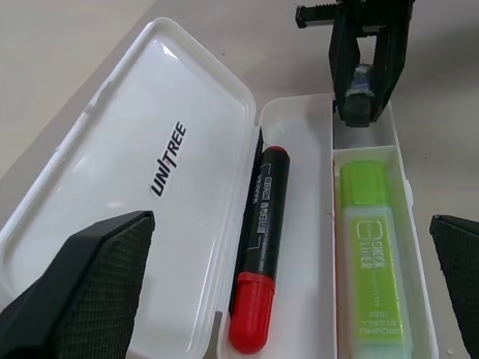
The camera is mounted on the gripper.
The red marker measures 0.6 in across.
Along the camera's viewing axis, the light-green highlighter is 7.0 in out.
Looking through the camera, the red marker is about 7.6 in away.
